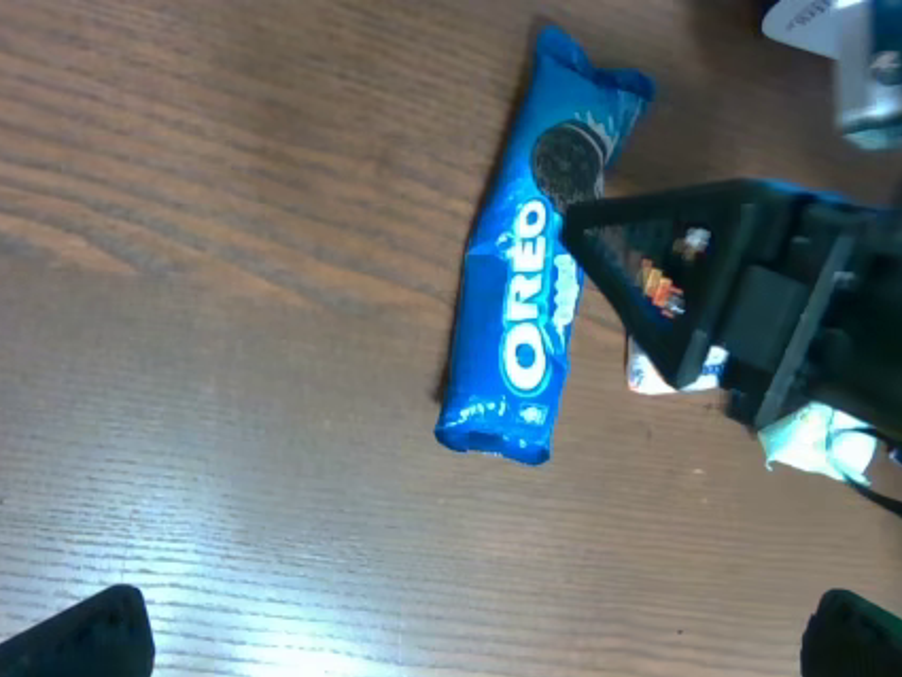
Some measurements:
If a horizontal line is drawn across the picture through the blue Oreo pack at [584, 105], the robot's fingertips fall below it.
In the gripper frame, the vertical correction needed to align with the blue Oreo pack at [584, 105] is 4.9 centimetres up.
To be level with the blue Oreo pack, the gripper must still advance 26.1 centimetres.
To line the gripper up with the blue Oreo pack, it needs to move 4.9 centimetres to the right.
